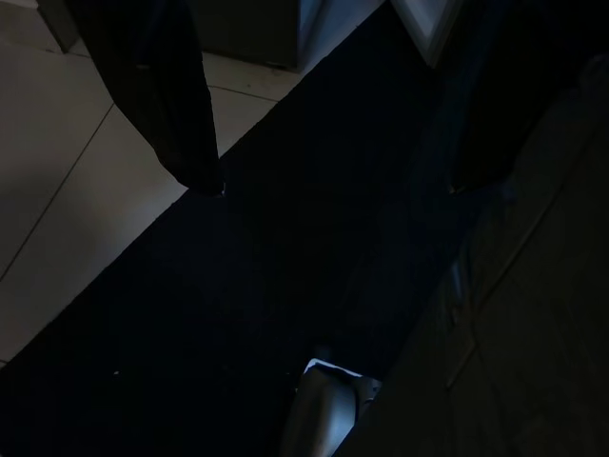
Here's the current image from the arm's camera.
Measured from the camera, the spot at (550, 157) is 0.078 m away.
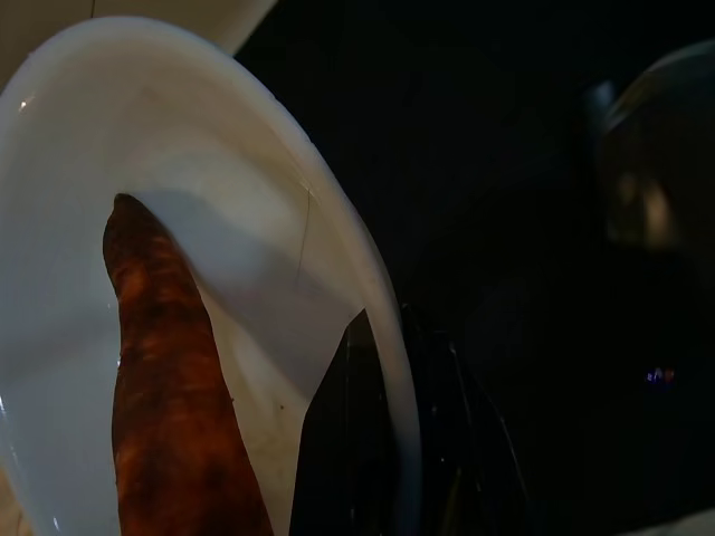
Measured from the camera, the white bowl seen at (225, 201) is 0.123 m away.
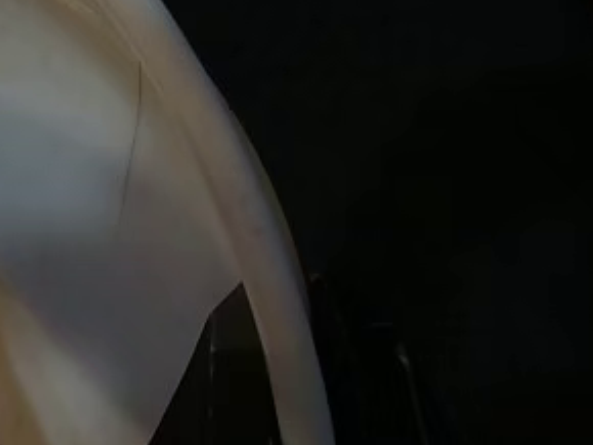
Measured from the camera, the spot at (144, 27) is 0.067 m away.
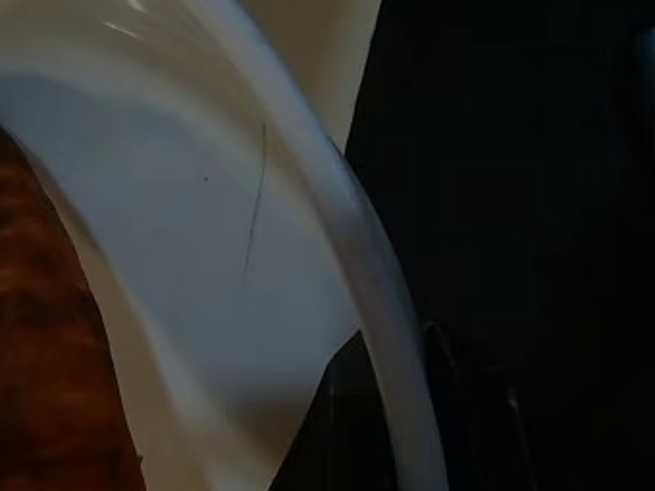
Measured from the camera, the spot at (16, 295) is 0.116 m away.
